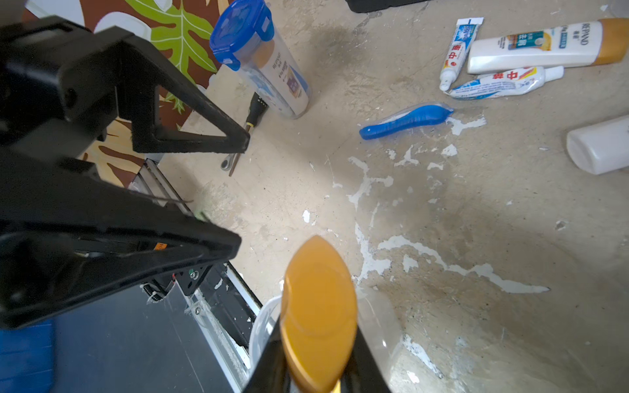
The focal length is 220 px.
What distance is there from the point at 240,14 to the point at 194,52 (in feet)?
1.26

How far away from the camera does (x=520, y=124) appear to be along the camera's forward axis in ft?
0.75

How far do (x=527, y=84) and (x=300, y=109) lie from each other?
28.2 centimetres

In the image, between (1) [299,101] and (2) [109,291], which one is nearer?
(2) [109,291]

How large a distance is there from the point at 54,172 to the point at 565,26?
0.39 metres

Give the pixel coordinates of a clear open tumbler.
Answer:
(377,316)

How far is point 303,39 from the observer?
44.3cm

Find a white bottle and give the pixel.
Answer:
(318, 306)

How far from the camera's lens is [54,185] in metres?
0.06

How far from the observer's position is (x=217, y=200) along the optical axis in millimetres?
412

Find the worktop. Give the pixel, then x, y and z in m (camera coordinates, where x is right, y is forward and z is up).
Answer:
(442, 221), at (0.138, 0.234, -0.026)

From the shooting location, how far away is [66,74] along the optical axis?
87 mm

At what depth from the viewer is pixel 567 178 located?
0.20 m

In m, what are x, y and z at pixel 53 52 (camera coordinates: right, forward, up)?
(-0.105, 0.089, 0.054)

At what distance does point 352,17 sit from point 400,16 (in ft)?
0.30

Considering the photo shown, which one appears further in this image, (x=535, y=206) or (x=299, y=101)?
(x=299, y=101)

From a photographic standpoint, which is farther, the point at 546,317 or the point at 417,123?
the point at 417,123

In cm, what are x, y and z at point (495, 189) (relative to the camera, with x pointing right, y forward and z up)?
(18.3, 22.2, 0.6)

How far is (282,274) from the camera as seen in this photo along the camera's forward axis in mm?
303

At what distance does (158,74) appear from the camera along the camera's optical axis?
129 mm
